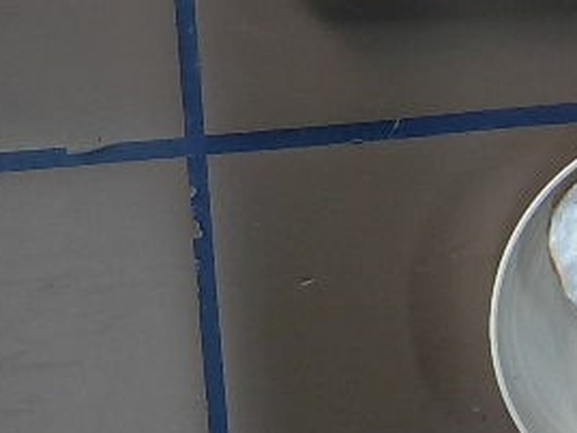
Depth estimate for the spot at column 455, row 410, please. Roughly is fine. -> 52cm
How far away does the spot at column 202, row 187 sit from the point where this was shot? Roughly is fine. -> 50cm
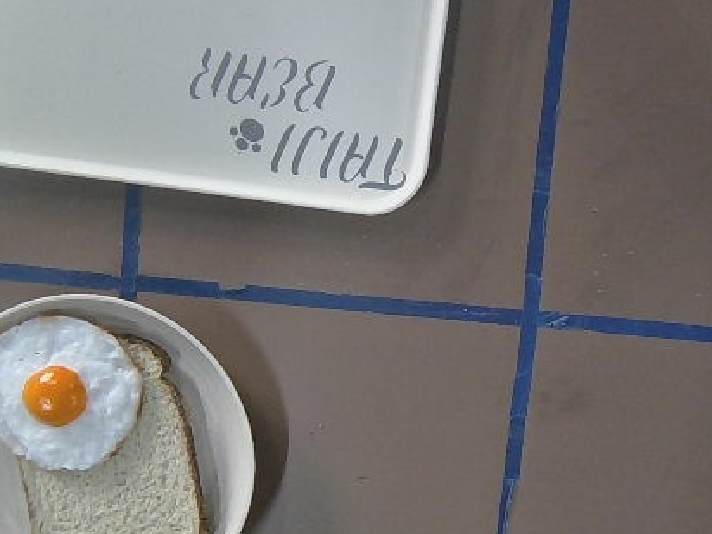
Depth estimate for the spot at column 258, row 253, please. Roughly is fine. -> 49cm
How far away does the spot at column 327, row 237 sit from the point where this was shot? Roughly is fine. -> 49cm
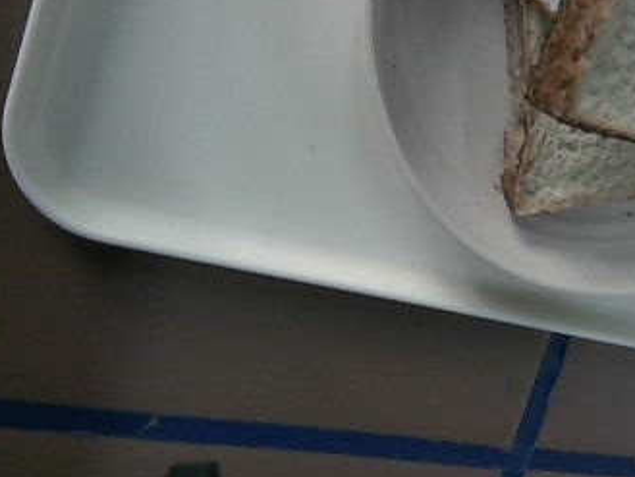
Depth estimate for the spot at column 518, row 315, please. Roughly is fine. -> 31cm
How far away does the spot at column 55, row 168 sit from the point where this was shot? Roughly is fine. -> 27cm
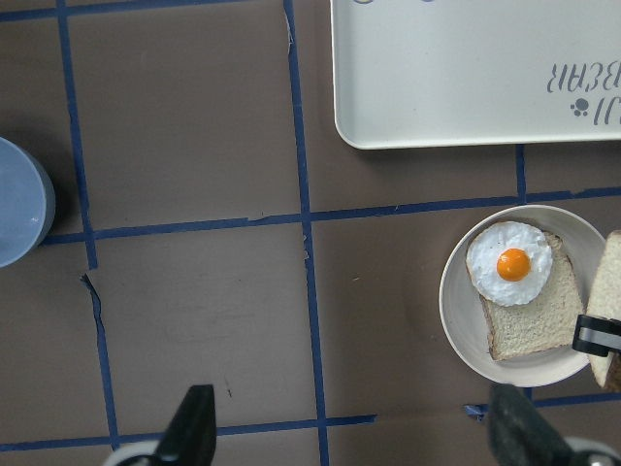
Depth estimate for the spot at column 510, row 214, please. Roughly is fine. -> 48cm
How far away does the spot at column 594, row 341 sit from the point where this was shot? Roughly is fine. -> 33cm
